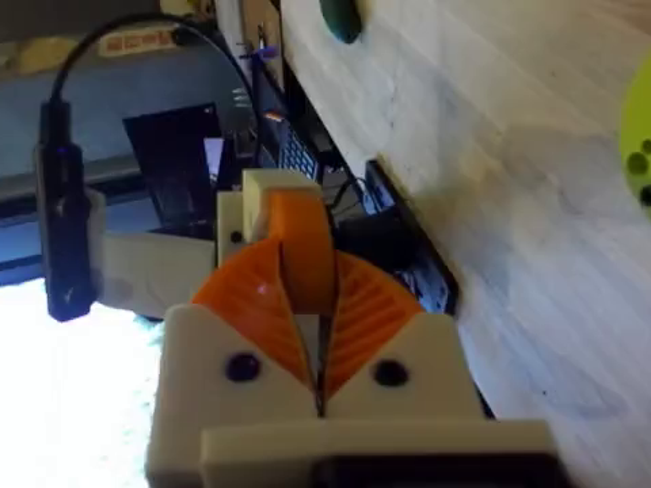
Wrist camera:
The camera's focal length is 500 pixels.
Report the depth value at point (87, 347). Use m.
2.35 meters.

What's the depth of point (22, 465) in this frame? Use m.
I'd say 2.06 meters.

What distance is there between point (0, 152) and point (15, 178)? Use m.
0.14 meters

